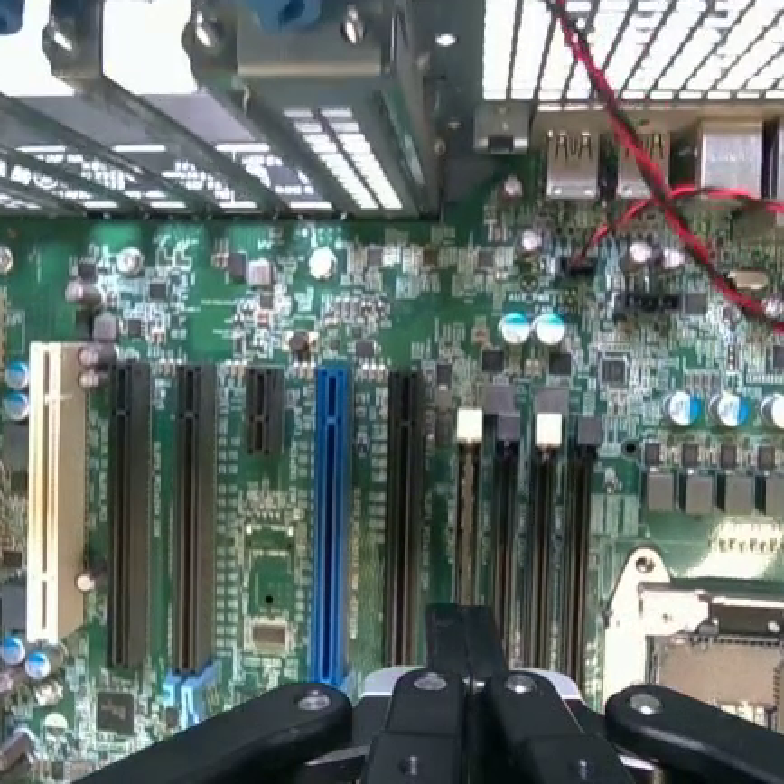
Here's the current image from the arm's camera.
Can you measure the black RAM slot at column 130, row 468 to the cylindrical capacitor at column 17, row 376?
About 4.4 centimetres, straight-line.
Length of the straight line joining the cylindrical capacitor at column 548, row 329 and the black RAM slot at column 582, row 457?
My estimate is 3.6 centimetres.
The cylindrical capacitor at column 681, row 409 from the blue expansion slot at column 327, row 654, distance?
My estimate is 12.0 centimetres.
